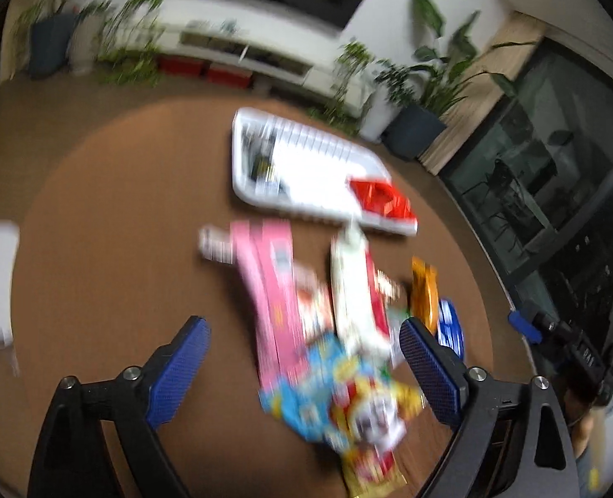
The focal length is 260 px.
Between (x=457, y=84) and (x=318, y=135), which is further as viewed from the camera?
(x=457, y=84)

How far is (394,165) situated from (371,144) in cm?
27.5

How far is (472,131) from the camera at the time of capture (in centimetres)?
194.5

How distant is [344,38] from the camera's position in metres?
1.538

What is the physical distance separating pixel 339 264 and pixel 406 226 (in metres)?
0.158

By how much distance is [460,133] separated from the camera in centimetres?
199.2

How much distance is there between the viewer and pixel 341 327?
0.708ft

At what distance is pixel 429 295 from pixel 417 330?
211mm

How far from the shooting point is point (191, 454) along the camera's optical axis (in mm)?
122

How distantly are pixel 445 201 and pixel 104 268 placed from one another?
8.231 ft

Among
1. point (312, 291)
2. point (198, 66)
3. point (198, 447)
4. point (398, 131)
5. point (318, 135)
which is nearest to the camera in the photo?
point (198, 447)

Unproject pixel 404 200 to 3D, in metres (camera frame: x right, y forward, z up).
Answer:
(0.156, 0.383, 0.077)

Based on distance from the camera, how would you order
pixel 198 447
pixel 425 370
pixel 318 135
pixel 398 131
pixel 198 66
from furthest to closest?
pixel 398 131 → pixel 198 66 → pixel 318 135 → pixel 198 447 → pixel 425 370

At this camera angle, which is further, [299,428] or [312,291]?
[312,291]

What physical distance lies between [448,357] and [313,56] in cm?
225.7

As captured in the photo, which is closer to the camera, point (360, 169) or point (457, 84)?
point (360, 169)

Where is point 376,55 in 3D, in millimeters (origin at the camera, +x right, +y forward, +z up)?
(591, 1650, 1621)

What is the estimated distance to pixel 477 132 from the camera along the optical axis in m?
2.008

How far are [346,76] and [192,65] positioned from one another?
115.9 centimetres

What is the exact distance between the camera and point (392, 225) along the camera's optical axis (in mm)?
349

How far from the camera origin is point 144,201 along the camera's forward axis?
0.240 m

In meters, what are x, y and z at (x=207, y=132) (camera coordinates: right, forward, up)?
(-0.158, 0.358, 0.185)

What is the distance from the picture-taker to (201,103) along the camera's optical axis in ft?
1.347
